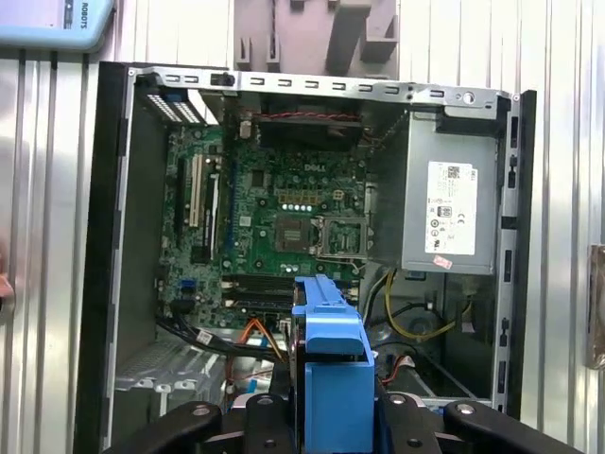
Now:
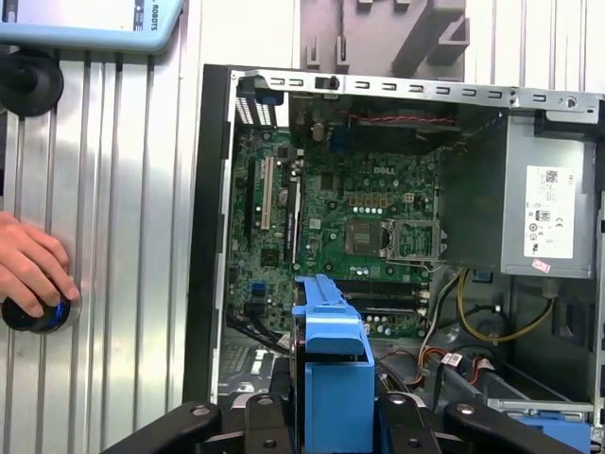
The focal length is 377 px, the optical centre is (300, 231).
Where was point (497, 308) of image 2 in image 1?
[429, 306]
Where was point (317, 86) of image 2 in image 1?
[212, 83]
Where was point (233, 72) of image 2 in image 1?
[131, 69]
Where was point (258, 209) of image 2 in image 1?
[187, 206]
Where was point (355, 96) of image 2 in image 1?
[255, 93]
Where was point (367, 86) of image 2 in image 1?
[262, 82]
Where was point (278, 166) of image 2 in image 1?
[208, 164]
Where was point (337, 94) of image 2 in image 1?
[233, 90]
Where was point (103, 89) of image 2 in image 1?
[38, 87]
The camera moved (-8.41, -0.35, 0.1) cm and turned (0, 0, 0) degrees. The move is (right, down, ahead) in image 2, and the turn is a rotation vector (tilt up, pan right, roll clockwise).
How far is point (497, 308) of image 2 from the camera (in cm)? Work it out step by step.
Same point in image 1: (429, 306)
Lens distortion: small
With the camera's turn undone = (429, 306) rotated by (0, 0, 0) degrees = (429, 306)
Shift in x = 429 − 497 = -68 px
Pixels from centre = 429 − 300 = 129 px
Depth = (focal length × move right − pixels from centre × move ahead) / shift = (377 × (-8.41) − 129 × 0.1) / (-68) = (-3170.57 − 12.9) / (-68) = -3183.47 / (-68) = 46.8 cm
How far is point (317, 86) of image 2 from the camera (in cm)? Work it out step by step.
Same point in image 1: (212, 83)
Lens distortion: small
With the camera's turn undone = (212, 83) rotated by (0, 0, 0) degrees = (212, 83)
Shift in x = 212 − 317 = -105 px
Pixels from centre = 212 − 300 = -88 px
Depth = (focal length × move right − pixels from centre × move ahead) / shift = (377 × (-8.41) − (-88) × 0.1) / (-105) = (-3170.57 − (-8.8)) / (-105) = -3161.77 / (-105) = 30.1 cm
